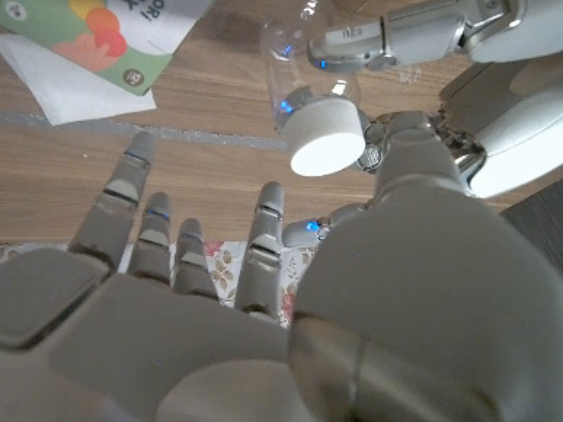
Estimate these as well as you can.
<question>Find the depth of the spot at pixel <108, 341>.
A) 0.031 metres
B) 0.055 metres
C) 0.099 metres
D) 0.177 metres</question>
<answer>B) 0.055 metres</answer>
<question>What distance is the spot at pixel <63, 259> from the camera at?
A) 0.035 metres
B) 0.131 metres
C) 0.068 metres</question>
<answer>C) 0.068 metres</answer>
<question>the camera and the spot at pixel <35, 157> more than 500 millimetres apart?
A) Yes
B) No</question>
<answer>B) No</answer>
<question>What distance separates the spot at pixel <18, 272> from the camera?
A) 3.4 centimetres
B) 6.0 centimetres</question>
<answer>B) 6.0 centimetres</answer>
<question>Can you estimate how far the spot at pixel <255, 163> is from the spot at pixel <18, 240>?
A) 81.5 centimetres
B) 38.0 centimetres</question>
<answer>B) 38.0 centimetres</answer>
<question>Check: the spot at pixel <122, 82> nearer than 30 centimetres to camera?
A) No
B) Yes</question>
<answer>B) Yes</answer>
